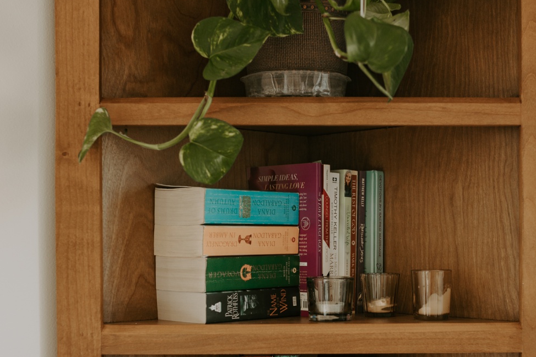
### length the clear plastic saucer please
1. 0.9 feet
2. 1.9 feet
3. 0.4 feet
4. 4.2 feet
3. 0.4 feet

